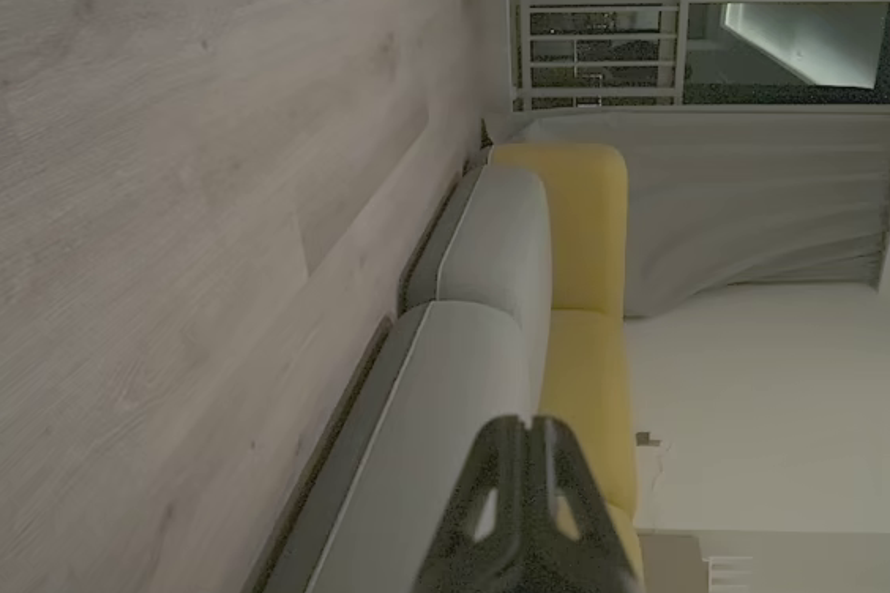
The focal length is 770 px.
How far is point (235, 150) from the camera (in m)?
1.08
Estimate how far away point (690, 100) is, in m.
3.86
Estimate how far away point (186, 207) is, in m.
0.95
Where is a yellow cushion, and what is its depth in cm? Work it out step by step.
Location: (583, 171)
Opposite edges: (555, 306), (560, 143)
Size in the image = √((560 − 555)² + (306 − 143)²) = 163 px
True size ≈ 63.2 cm
Distance = focal length × true size ÷ size in the image = 770 × 63.2 ÷ 163 = 298.6 cm
